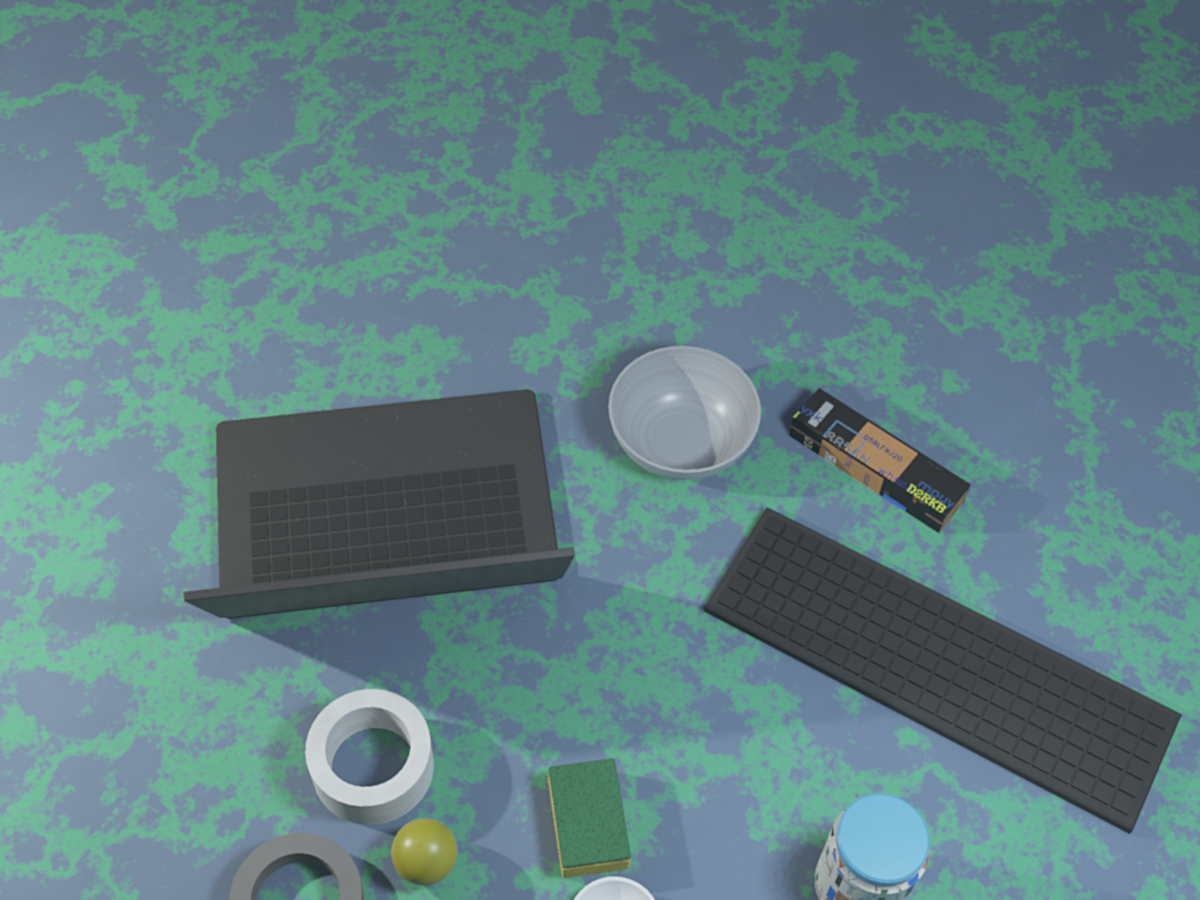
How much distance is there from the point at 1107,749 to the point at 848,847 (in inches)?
12.35

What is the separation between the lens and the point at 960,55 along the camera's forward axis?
201.2 centimetres

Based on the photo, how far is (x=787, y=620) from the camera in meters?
1.579

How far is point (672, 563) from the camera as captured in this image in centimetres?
162.9

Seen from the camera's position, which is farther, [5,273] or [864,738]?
[5,273]

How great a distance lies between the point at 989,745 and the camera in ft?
4.982

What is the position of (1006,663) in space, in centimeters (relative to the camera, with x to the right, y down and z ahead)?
(38.3, 20.1, 156.3)

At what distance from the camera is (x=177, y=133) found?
191.8 cm

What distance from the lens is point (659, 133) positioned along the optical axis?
1933mm

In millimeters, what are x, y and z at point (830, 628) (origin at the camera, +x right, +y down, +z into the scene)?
(219, 169, 1575)

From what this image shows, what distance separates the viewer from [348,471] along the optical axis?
1.663 metres

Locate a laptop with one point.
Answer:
(381,505)

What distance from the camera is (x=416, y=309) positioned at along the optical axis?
1789 mm

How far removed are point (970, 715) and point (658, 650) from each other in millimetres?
295

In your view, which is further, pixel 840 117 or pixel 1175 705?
pixel 840 117

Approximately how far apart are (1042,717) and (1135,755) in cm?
8.8

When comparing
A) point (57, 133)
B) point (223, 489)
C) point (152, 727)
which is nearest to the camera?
point (152, 727)

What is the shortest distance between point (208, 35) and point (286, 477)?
0.650 metres

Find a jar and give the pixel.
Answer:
[873, 851]
